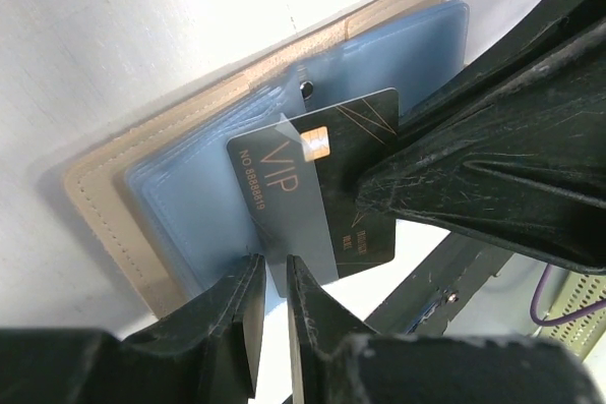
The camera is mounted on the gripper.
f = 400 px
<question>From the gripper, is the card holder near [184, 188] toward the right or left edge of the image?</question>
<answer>Left.</answer>
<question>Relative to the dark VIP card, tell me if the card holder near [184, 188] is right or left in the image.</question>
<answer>Left.</answer>
